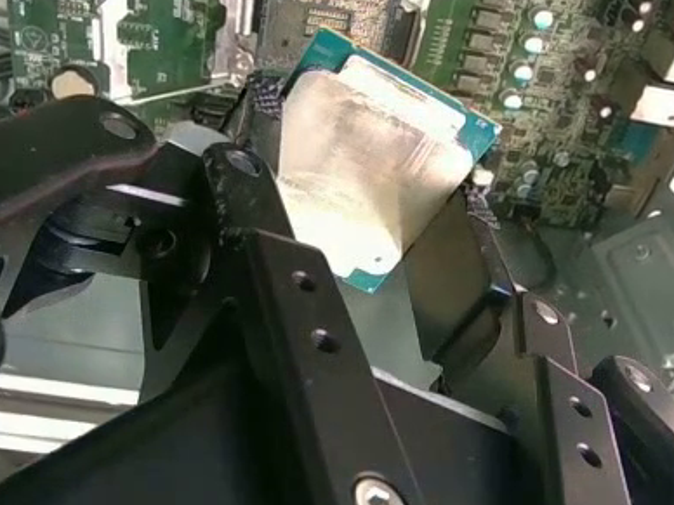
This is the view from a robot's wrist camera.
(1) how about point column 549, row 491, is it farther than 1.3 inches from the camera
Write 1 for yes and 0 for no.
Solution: 1
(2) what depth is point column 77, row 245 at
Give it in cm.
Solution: 10.5 centimeters
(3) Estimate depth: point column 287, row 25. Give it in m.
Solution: 0.300 meters
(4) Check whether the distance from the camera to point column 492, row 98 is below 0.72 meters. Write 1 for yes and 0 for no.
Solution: 1
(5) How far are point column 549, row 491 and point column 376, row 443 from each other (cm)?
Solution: 2.2 centimeters
